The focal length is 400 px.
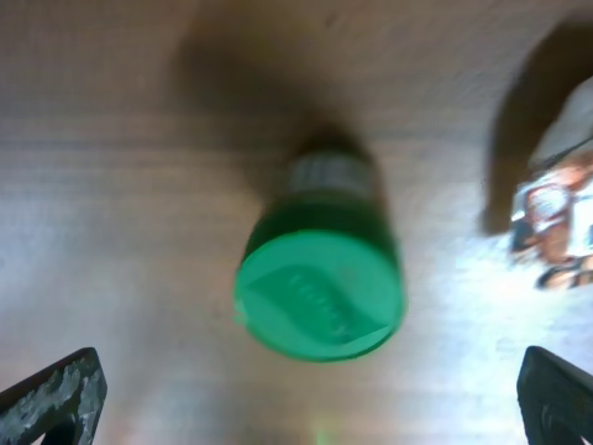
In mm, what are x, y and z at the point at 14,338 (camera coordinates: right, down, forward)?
(-220, 90, 321)

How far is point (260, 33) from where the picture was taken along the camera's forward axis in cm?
18.4

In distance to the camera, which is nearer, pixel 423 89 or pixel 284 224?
pixel 284 224

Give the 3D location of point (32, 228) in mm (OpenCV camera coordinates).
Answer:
(-167, 4, 260)

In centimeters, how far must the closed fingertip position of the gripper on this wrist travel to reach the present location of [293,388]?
23.7

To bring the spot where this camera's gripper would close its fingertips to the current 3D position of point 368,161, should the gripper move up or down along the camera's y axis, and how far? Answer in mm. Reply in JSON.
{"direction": "up", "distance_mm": 67}

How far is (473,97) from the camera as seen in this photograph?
0.185 metres

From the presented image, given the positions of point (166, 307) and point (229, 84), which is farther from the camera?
point (166, 307)

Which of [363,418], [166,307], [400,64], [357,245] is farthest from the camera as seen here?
[363,418]

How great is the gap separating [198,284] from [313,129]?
13.2 cm

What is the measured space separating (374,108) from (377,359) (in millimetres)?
179

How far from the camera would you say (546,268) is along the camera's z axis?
194 mm

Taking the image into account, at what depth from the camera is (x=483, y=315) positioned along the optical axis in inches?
9.94

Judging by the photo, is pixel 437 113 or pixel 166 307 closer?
pixel 437 113

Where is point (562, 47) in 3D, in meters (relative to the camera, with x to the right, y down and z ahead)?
(0.118, -0.077, 0.170)

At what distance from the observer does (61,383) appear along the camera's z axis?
75 mm

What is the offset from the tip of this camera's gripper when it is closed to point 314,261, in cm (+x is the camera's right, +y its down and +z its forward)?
(0.2, -2.1, 4.7)

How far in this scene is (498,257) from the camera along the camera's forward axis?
0.750 feet

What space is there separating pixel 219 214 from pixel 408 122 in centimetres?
11.7

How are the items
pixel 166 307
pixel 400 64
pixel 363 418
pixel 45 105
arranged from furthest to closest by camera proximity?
1. pixel 363 418
2. pixel 166 307
3. pixel 45 105
4. pixel 400 64

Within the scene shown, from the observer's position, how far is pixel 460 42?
0.573 feet

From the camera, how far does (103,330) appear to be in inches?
11.94

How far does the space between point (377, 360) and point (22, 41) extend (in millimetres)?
281

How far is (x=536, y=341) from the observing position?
25.8cm

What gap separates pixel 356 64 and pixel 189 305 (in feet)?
0.624

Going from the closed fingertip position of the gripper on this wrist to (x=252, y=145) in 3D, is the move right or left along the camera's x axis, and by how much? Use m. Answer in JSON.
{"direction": "left", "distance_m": 0.027}

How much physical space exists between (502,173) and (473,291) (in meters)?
0.079
